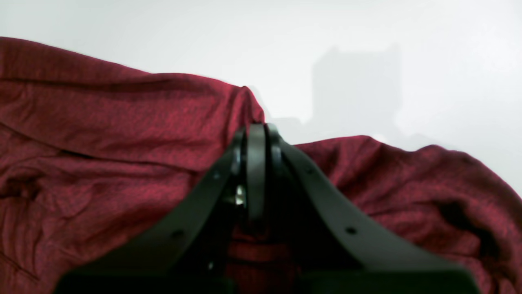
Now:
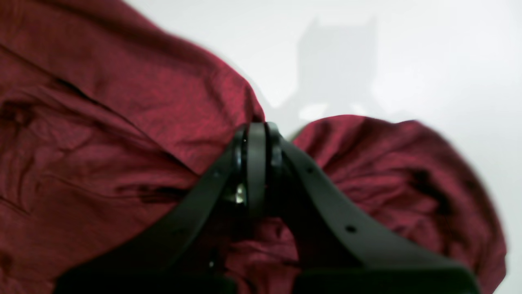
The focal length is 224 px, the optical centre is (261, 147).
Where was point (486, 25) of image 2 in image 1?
out of view
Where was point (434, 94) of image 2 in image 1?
out of view
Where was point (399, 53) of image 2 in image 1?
out of view
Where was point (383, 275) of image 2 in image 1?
on the gripper
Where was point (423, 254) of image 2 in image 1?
on the gripper
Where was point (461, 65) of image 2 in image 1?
out of view
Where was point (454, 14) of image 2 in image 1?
out of view
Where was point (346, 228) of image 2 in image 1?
on the gripper
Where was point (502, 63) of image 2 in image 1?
out of view
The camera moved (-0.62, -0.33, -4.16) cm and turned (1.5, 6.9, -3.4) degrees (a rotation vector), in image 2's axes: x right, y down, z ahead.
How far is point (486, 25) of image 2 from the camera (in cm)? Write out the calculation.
In image 1: out of view, so can't triangulate
Depth: about 12.1 cm
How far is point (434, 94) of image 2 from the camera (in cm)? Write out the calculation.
In image 1: out of view, so can't triangulate
Depth: about 12.7 cm
